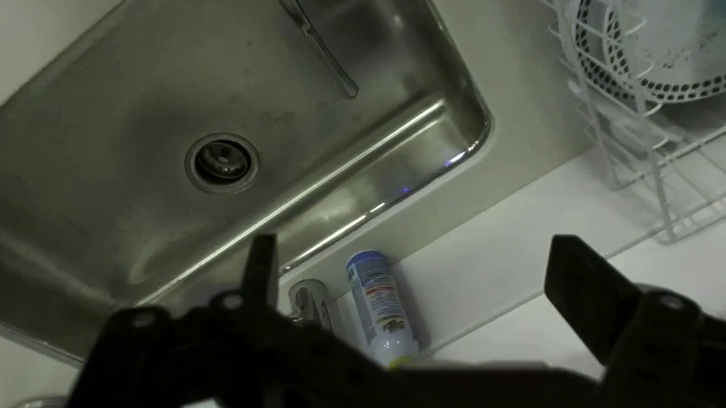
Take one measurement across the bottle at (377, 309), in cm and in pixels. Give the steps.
Physical size: about 6.3 cm
Endpoints: (359, 316), (400, 301)
Size in the image = sqrt((400 - 359)^2 + (316 - 301)^2) = 44 px
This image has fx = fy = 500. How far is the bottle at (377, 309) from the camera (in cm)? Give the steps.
Distance = focal length * physical size / size in the image = 500 * 6.3 / 44 = 71.6 cm
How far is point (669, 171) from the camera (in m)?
0.631
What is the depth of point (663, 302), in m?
0.115
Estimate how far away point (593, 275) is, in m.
0.133
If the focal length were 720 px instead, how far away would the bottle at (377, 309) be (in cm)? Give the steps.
Distance = focal length * physical size / size in the image = 720 * 6.3 / 44 = 103.1 cm
